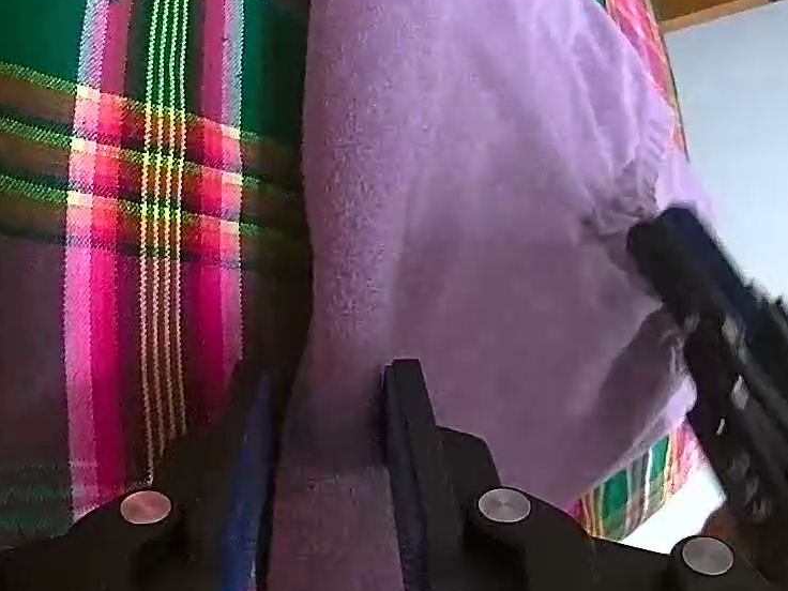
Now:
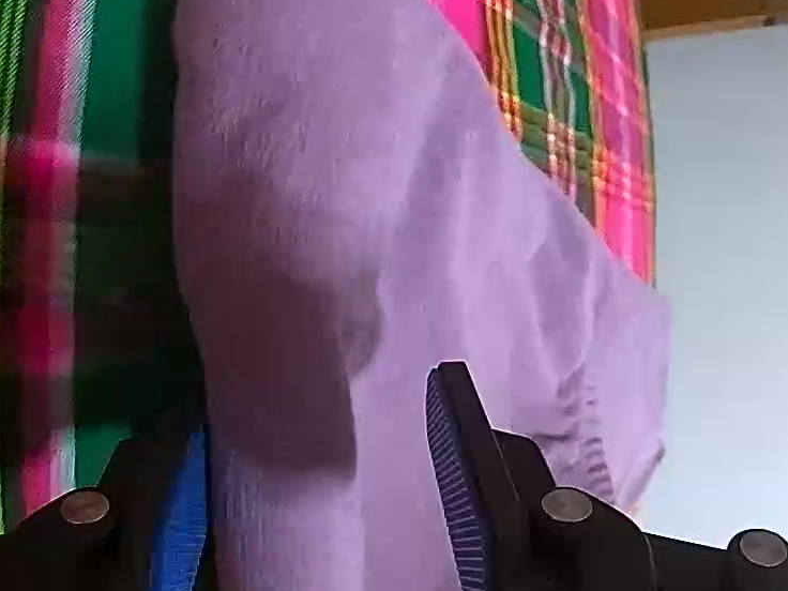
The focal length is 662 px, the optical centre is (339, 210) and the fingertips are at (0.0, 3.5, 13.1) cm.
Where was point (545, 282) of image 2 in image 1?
[589, 65]
